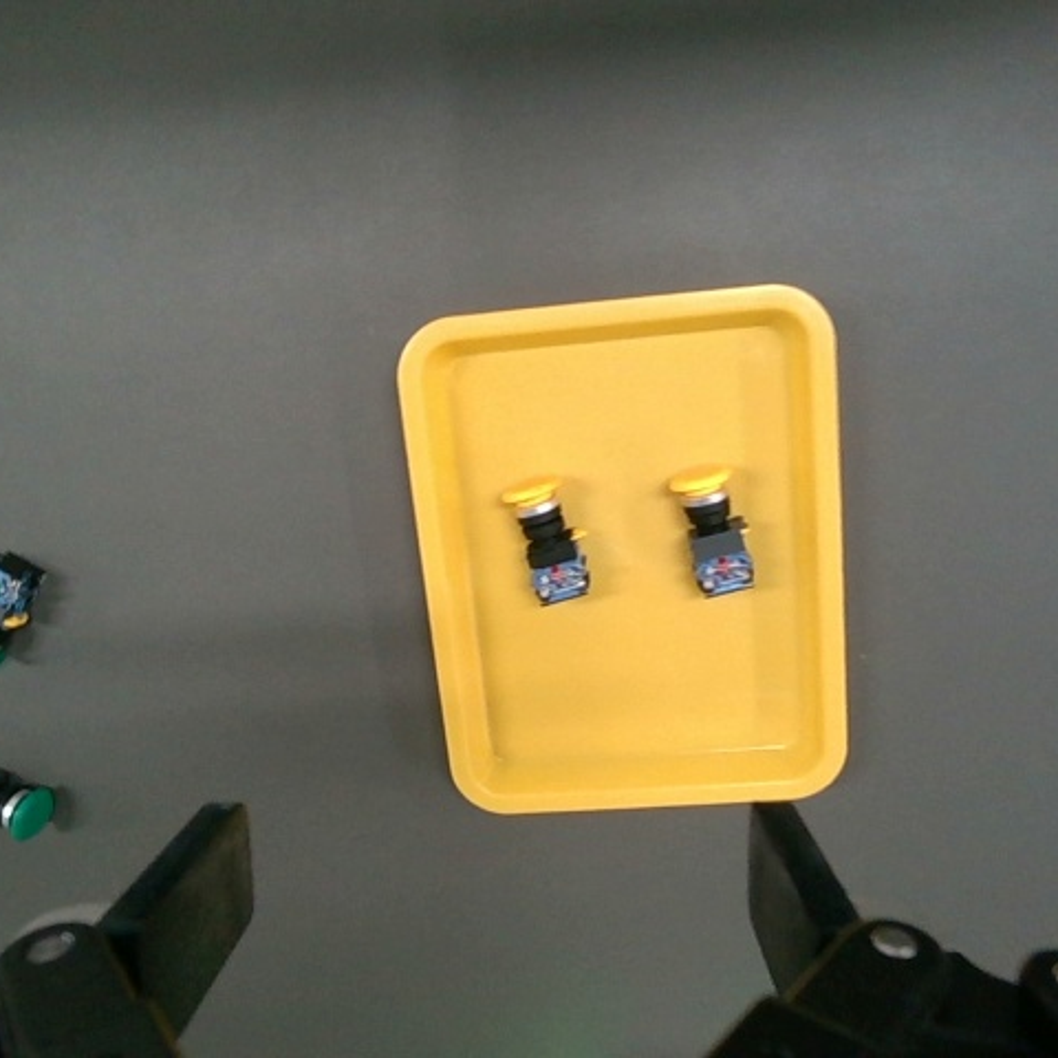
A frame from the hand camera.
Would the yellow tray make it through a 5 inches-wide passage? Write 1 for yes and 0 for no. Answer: 0
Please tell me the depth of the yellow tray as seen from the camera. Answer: 23.2 inches.
